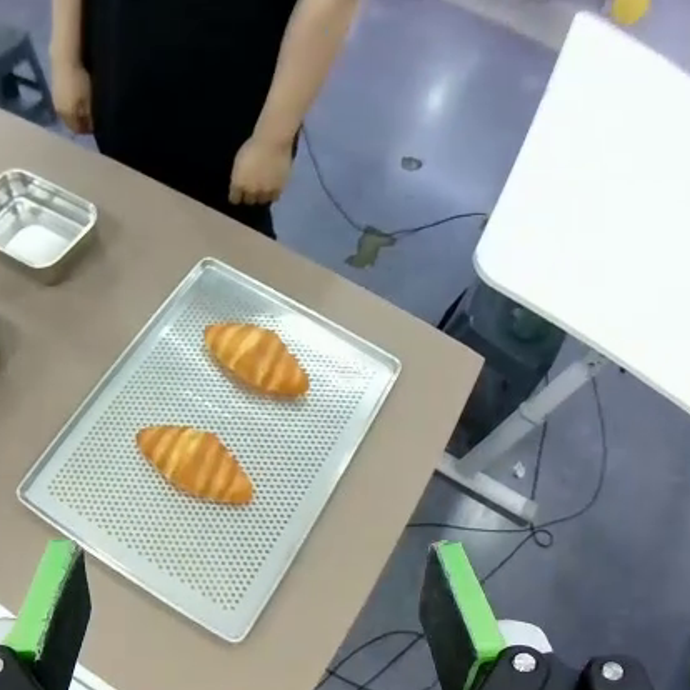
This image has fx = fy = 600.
Prompt: In terms of actual physical length, which is longer, the perforated tray seen at (140, 484) or the croissants?
Response: the perforated tray

Prompt: Work out the camera-relative left/right, up/down and forward/back move that takes the perforated tray seen at (140, 484) to the spot where the croissants seen at (197, 462) is. Answer in centimeters.
Response: 6.9 centimeters to the right, 3.0 centimeters up and 3.0 centimeters back

